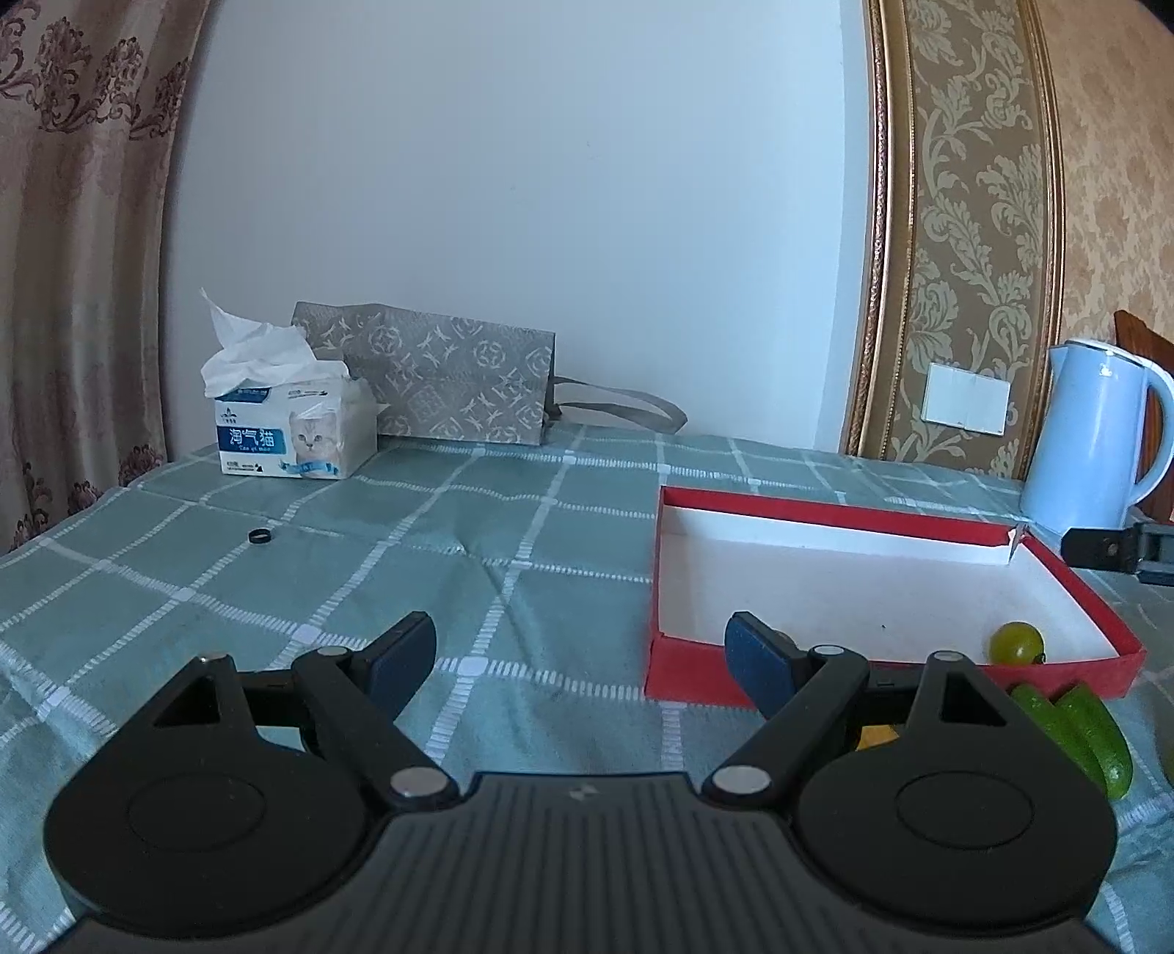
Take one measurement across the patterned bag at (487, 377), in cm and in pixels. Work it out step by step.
Physical span ≈ 11.7 cm
Endpoints: (477, 441), (496, 323)
Apparent span = √((496 - 477)² + (441 - 323)²) = 120 px
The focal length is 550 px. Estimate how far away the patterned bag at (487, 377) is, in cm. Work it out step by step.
Distance from the camera = focal length × physical span / apparent span = 550 × 11.7 / 120 = 53.6 cm
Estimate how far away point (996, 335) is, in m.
0.659
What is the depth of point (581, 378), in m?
0.827
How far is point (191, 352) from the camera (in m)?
0.855
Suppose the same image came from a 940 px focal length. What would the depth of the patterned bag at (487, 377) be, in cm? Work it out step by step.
Distance from the camera = focal length × physical span / apparent span = 940 × 11.7 / 120 = 91.7 cm
